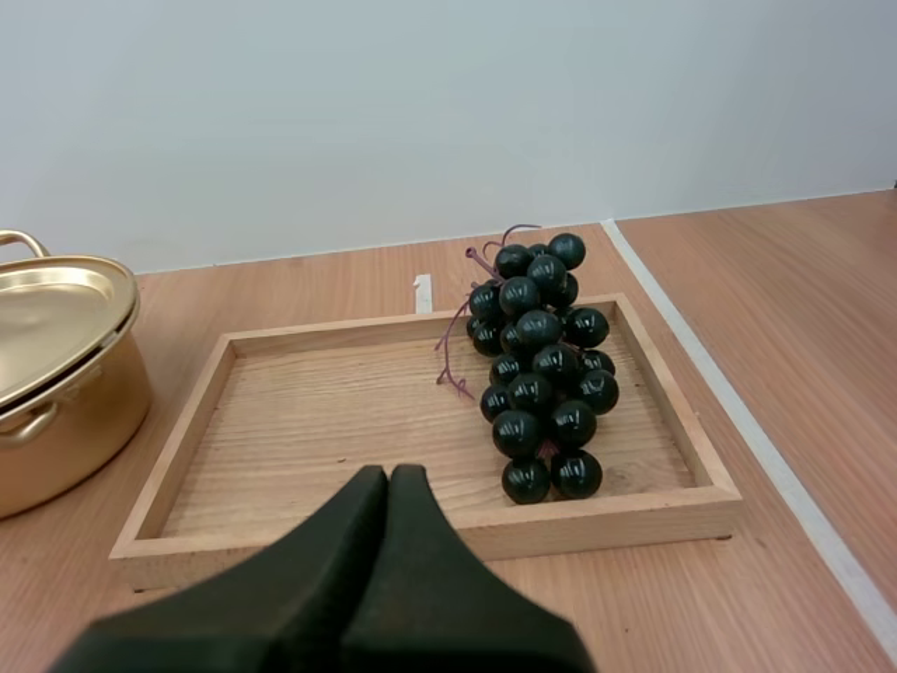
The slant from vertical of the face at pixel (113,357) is 24°.
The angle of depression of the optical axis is 36°.
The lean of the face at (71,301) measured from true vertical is 80°.
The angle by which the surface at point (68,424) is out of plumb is 14°.
